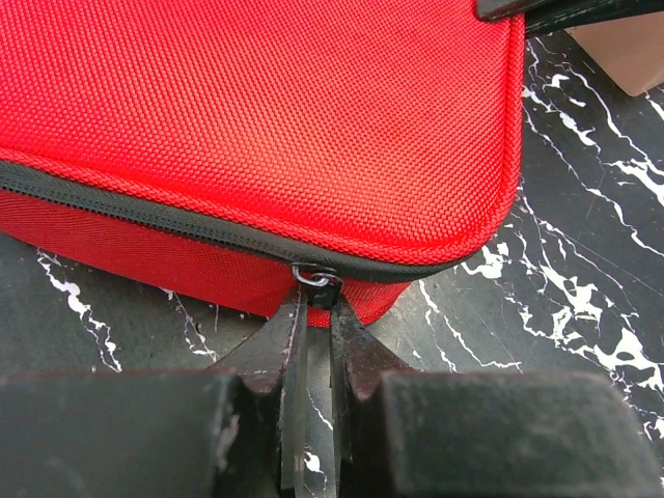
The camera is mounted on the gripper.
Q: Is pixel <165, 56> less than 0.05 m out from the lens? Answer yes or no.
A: No
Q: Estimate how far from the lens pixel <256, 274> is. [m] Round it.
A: ~0.14 m
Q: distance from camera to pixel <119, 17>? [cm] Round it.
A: ~13 cm
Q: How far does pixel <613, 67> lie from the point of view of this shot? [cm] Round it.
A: ~28 cm
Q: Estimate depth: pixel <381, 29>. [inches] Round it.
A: ~6 in
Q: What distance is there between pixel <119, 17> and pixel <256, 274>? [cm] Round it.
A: ~9 cm
